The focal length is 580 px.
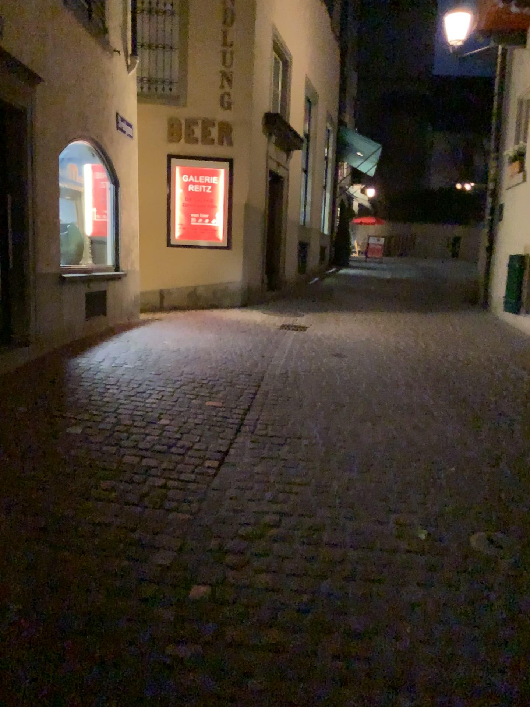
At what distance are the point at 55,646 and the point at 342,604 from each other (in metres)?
0.95

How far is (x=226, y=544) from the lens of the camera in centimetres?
243

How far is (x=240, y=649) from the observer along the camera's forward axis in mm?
1820

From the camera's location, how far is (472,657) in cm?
178

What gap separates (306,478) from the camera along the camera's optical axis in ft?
10.2

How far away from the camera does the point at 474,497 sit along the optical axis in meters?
2.88

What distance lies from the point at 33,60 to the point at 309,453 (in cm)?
380

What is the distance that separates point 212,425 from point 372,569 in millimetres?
1757

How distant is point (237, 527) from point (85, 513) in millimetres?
666

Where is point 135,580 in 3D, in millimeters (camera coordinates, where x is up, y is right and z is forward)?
(-868, -477, 2158)

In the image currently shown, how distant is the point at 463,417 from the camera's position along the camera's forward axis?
13.6 feet

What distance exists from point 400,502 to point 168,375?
8.43 feet

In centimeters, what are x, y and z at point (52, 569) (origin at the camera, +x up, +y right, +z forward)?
(-82, -77, 213)

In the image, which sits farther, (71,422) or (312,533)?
(71,422)

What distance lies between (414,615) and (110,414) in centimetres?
245

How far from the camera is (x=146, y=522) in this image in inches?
101

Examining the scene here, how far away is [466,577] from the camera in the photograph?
7.27ft

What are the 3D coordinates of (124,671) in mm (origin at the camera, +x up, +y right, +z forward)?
(-962, -413, 1721)

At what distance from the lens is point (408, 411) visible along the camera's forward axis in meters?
4.26
